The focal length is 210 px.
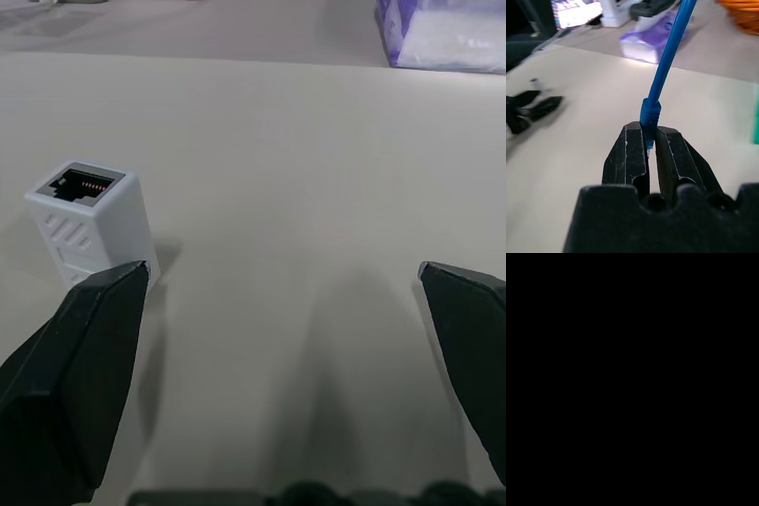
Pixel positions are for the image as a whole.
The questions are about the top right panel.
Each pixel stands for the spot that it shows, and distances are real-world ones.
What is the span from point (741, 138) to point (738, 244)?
0.714 ft

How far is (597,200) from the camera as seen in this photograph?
55mm

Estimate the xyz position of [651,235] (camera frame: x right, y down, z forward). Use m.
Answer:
(0.004, 0.024, 0.047)

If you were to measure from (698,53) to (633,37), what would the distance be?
12.5cm

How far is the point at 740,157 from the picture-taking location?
0.22 m

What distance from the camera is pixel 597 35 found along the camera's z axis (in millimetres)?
616

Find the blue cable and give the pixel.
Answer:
(667, 55)

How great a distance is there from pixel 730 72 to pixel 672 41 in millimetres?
277

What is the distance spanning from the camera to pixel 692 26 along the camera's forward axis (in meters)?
0.47

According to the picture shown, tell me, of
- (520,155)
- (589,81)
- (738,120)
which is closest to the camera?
(738,120)

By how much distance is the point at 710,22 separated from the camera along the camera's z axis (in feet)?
1.50

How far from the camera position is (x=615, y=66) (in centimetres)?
44.5

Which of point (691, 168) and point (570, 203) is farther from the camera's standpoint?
point (570, 203)

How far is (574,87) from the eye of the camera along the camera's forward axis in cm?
43.4

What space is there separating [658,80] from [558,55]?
576 mm

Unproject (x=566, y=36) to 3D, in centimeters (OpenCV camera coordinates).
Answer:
(-21.8, -29.9, 68.3)

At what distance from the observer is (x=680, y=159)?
0.242 feet

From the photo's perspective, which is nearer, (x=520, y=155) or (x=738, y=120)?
(x=738, y=120)
